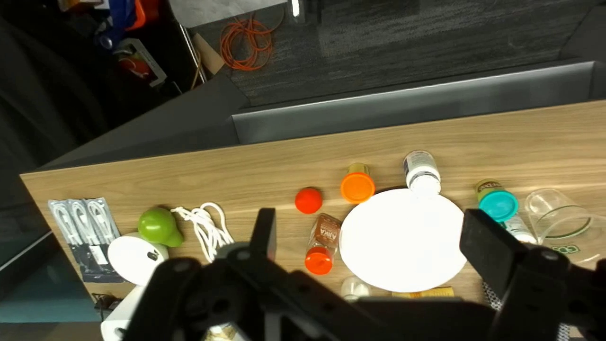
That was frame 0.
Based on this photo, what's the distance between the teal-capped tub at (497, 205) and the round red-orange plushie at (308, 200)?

279 millimeters.

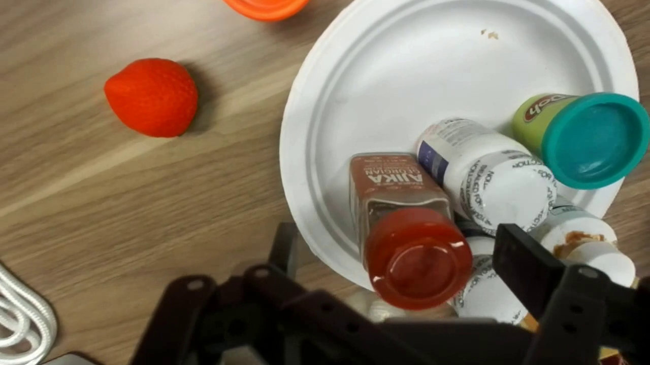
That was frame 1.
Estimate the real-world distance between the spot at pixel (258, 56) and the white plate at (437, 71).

109 millimeters.

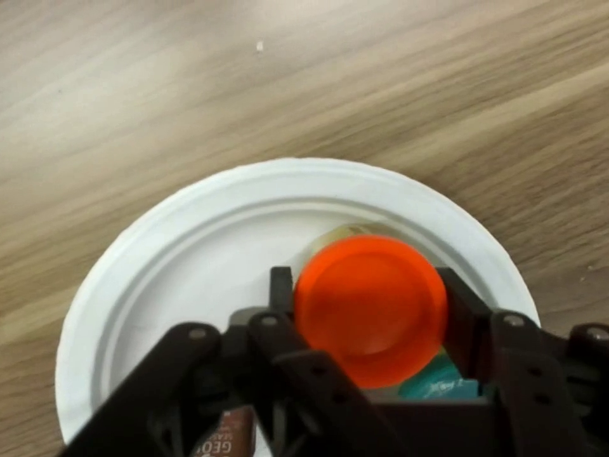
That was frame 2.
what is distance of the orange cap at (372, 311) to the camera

153 millimeters.

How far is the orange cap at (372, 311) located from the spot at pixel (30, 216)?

155 millimeters.

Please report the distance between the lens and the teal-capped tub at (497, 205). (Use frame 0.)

502 millimeters.

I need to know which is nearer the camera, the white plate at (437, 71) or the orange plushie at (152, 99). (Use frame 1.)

The orange plushie.

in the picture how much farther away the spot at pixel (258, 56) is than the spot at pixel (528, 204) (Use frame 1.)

60 millimeters.

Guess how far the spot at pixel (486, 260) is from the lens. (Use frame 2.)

199 millimeters.

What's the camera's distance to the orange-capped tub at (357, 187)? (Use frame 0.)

527 millimeters.

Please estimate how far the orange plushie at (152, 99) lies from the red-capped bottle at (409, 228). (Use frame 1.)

145 millimeters.

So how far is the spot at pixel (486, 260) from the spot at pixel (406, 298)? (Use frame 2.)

64 millimeters.

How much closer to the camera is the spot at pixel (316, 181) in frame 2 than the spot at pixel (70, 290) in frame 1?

100 millimeters.

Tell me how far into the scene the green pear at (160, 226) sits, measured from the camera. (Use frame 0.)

644 millimeters.

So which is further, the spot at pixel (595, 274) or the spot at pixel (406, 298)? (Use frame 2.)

The spot at pixel (595, 274).

